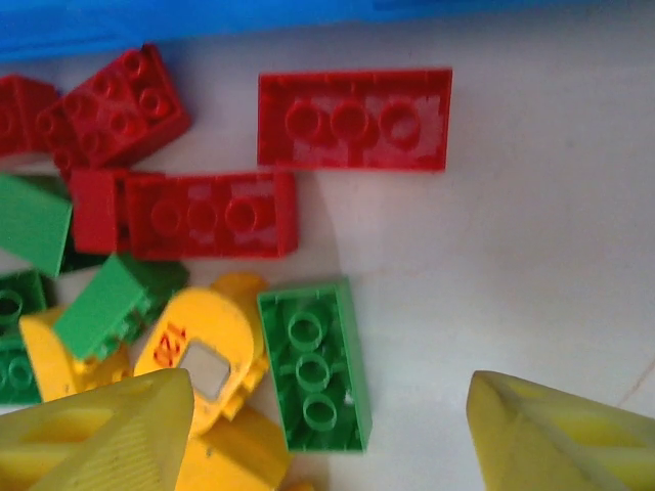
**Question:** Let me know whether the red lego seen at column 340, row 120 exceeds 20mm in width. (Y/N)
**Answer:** Y

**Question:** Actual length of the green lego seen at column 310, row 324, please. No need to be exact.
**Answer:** 63mm

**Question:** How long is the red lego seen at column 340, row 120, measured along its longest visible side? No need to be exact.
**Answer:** 62mm

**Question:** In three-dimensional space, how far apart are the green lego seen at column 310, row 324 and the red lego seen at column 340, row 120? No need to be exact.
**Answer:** 75mm

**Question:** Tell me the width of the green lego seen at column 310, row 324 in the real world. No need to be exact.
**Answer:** 34mm

